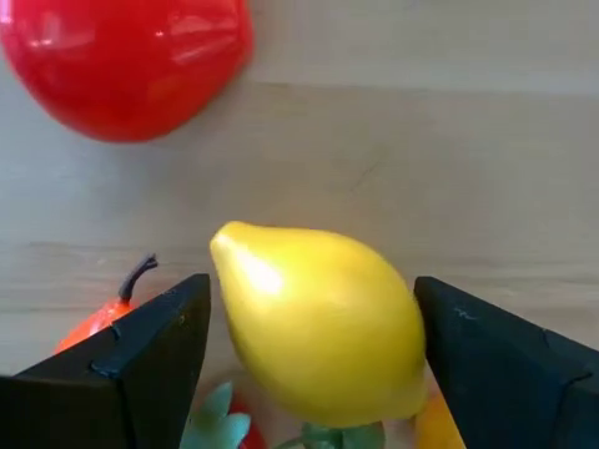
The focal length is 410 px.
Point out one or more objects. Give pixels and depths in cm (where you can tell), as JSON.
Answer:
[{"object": "glossy red toy fruit", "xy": [124, 62], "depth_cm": 8.2}, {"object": "orange stemmed toy fruit", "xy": [95, 327]}]

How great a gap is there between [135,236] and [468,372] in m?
0.093

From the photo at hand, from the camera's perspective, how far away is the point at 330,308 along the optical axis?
0.286 ft

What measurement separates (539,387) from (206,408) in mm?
92

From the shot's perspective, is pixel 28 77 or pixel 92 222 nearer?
pixel 28 77

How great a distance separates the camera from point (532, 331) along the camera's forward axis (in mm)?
76

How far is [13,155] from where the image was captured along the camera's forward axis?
0.356ft

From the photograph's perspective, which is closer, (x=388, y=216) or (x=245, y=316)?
(x=245, y=316)

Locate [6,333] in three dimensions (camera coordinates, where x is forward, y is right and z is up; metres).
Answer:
(0.122, -0.094, -0.035)

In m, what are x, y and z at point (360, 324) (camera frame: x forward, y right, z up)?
(0.087, 0.013, -0.021)

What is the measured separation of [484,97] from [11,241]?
0.141 m

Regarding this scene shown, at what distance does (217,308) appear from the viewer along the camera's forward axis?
0.123m

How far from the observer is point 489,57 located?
0.110 metres

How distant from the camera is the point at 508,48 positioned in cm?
10.9

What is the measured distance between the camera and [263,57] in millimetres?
106

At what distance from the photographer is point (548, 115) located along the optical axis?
0.374 ft

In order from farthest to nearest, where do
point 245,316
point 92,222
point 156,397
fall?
point 92,222
point 245,316
point 156,397

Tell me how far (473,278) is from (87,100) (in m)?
0.115
